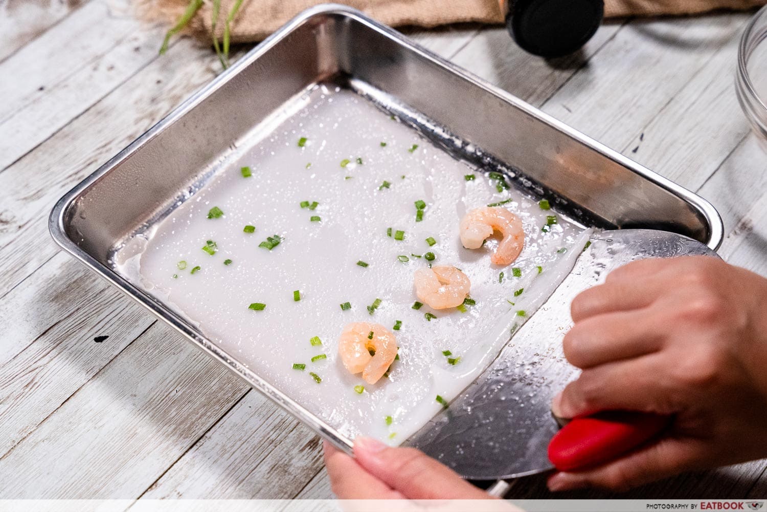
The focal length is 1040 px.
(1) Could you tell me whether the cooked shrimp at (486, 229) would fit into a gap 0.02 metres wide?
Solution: no
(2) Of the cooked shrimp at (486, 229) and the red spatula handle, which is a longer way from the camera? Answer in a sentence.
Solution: The cooked shrimp is further away.
